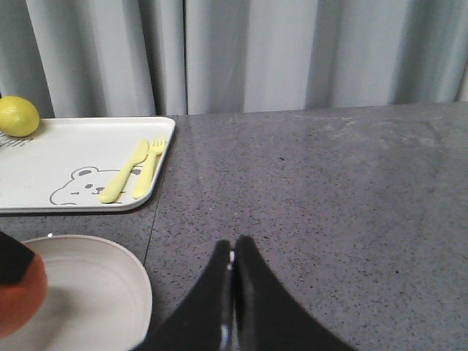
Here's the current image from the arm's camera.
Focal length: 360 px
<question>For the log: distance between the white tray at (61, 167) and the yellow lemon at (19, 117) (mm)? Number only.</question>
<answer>136</answer>
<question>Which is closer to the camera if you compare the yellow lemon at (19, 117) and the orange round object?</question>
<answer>orange round object</answer>
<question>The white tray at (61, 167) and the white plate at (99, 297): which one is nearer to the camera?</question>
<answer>white plate</answer>
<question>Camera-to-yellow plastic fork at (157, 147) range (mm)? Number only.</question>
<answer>545</answer>
